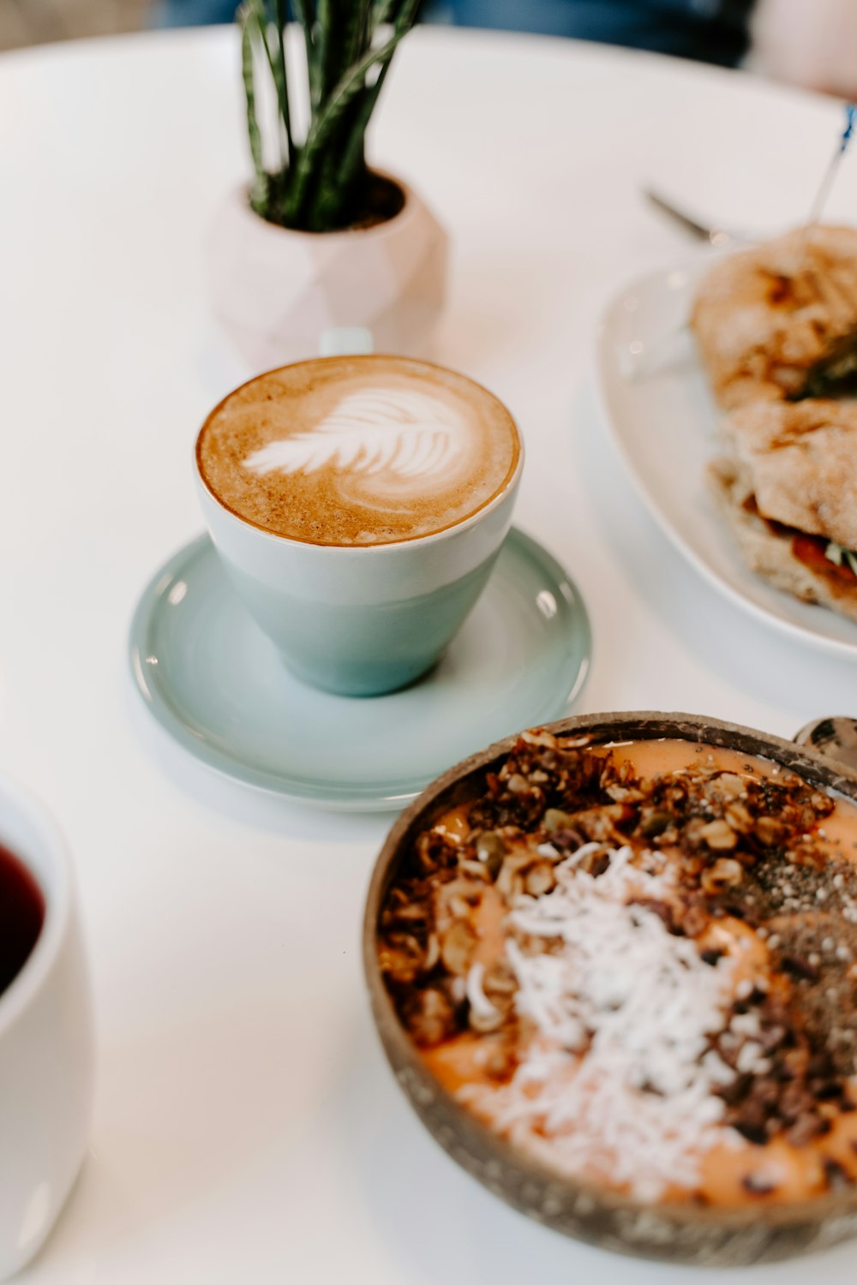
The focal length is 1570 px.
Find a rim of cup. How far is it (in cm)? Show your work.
Location: (392, 542)
Edges: (194, 463), (523, 463)
Apparent size = 523 - 194 = 329 px
Physical size ~ 9.4 cm
Distance from the camera = focal length * physical size / apparent size = 1570 * 9.4 / 329 = 44.9 cm
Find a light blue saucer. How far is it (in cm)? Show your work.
Location: (354, 734)
Edges: (141, 696), (584, 672)
Apparent size = sqrt((584 - 141)**2 + (696 - 672)**2) = 444 px
Physical size ~ 13.9 cm
Distance from the camera = focal length * physical size / apparent size = 1570 * 13.9 / 444 = 49.2 cm
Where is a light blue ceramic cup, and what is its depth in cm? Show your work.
Location: (360, 593)
Edges: (239, 595), (483, 588)
Apparent size = sqrt((483 - 239)**2 + (595 - 588)**2) = 244 px
Physical size ~ 7.1 cm
Distance from the camera = focal length * physical size / apparent size = 1570 * 7.1 / 244 = 45.7 cm
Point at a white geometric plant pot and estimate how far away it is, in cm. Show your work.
Location: (326, 282)
Edges: (211, 287), (445, 277)
Apparent size = sqrt((445 - 211)**2 + (287 - 277)**2) = 234 px
Physical size ~ 8.9 cm
Distance from the camera = focal length * physical size / apparent size = 1570 * 8.9 / 234 = 59.7 cm
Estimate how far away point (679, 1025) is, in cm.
36.2
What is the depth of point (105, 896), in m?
0.447
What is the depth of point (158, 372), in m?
0.643
